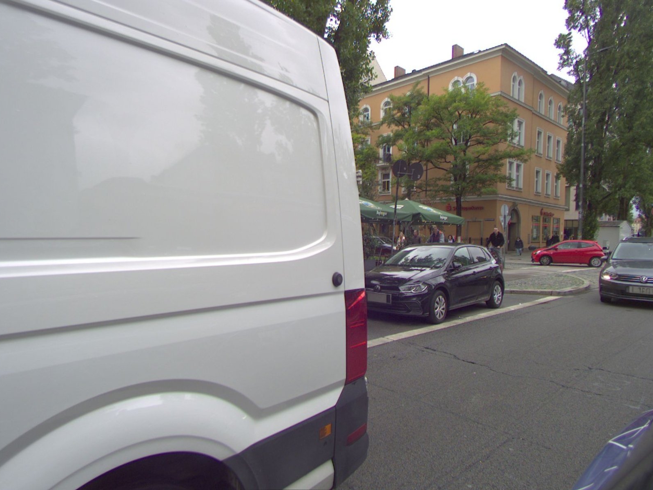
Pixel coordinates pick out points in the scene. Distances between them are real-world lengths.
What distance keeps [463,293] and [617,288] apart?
4.77m

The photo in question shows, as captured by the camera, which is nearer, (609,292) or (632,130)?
(609,292)

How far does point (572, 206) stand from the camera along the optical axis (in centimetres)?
5598

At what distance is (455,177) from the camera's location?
3531cm

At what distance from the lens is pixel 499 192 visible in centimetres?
3501

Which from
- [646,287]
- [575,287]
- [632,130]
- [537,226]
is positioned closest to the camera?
[646,287]

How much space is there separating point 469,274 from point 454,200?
31.5 metres

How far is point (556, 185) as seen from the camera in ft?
147

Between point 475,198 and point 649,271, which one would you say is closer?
point 649,271

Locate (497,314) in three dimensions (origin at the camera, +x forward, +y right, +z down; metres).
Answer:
(8.36, 3.37, 1.33)

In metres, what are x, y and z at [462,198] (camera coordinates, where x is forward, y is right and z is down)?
(37.56, 12.19, -4.04)

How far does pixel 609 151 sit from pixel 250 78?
36.2 metres

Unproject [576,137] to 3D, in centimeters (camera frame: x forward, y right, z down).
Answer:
(3174, 1855, -773)

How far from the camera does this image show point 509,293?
1164 cm

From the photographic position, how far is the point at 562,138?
45663mm

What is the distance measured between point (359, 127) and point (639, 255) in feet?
41.6

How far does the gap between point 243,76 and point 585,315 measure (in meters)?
9.06

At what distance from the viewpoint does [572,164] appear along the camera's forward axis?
3262 cm

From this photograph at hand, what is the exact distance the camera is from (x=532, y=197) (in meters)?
39.2

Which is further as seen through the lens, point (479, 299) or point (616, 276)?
point (616, 276)

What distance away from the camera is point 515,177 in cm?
3219

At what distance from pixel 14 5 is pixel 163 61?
0.38 metres

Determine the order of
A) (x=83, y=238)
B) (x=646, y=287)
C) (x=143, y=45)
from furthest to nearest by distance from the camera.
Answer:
(x=646, y=287) > (x=143, y=45) > (x=83, y=238)
